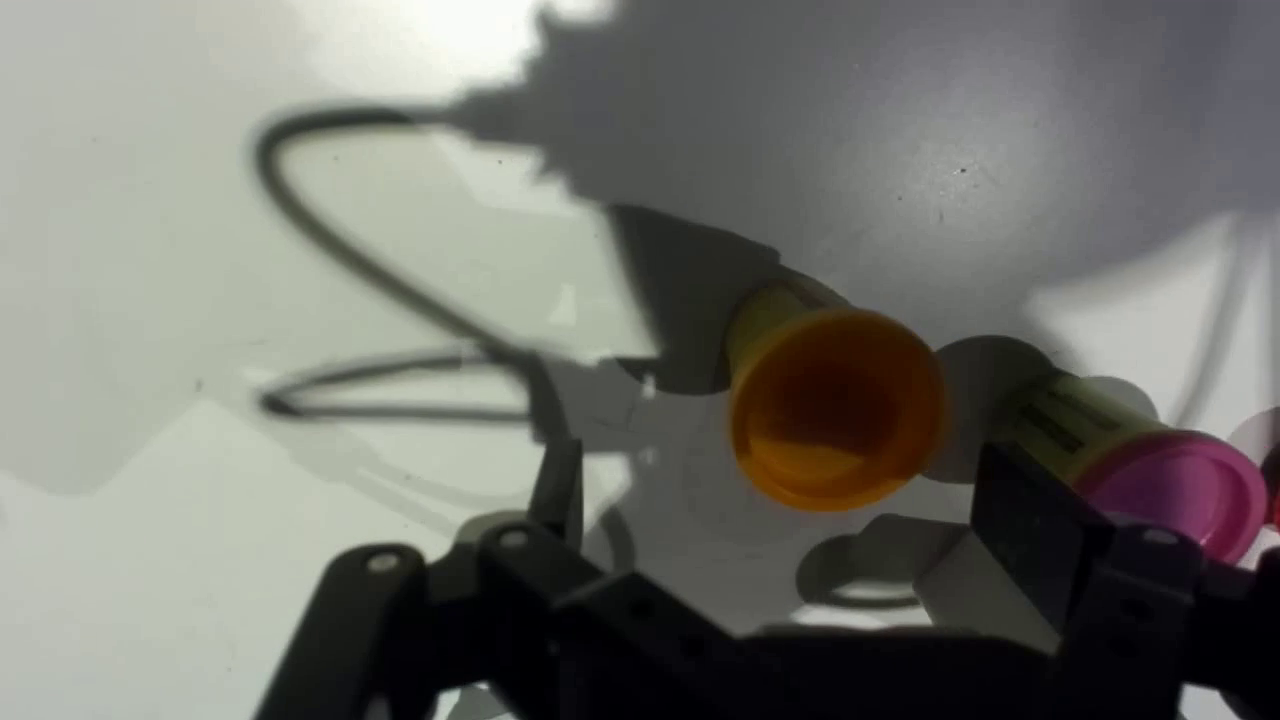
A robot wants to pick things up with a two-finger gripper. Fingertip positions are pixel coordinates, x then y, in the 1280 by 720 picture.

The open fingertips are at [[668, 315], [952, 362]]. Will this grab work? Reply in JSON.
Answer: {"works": true}

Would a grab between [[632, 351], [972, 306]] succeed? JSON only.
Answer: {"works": true}

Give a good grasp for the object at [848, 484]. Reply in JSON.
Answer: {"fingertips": [[690, 440], [932, 293]]}

